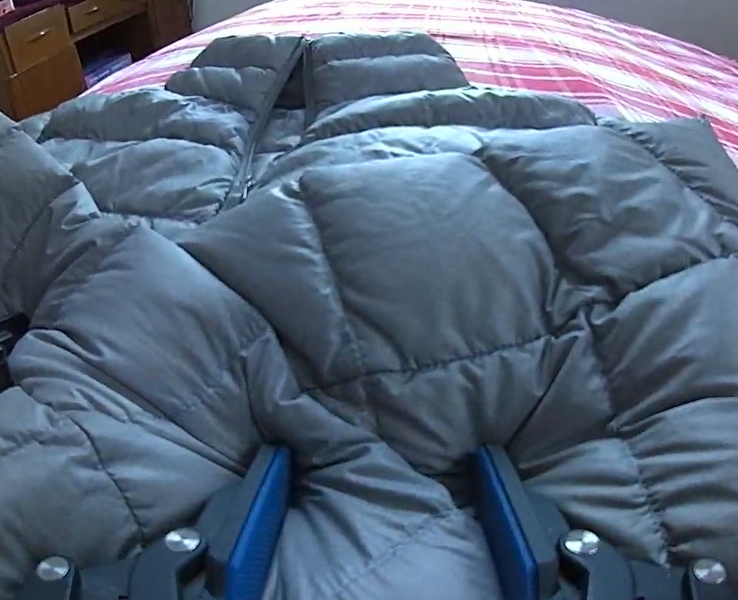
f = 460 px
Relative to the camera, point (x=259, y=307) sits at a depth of 13.0 cm.
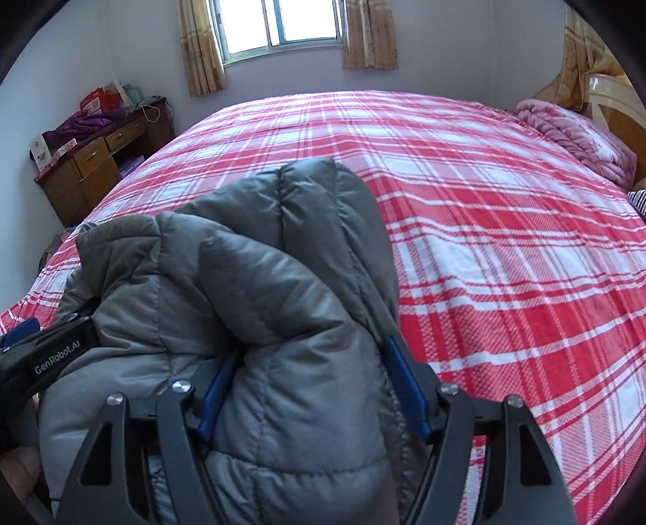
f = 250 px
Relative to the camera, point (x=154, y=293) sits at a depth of 12.2 cm.
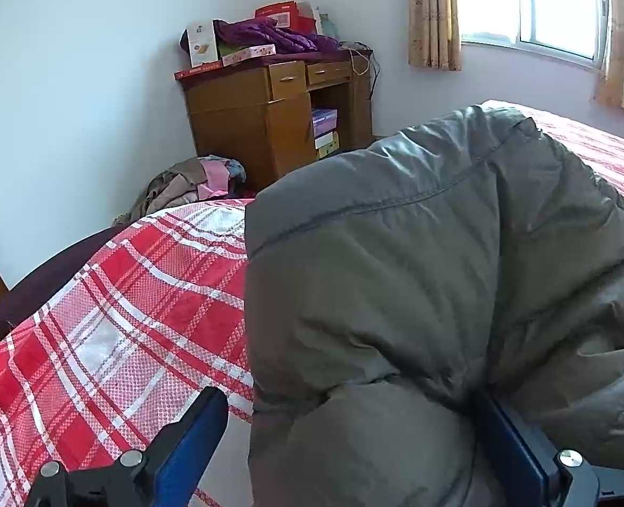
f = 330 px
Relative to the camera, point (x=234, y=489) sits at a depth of 11.6 cm.
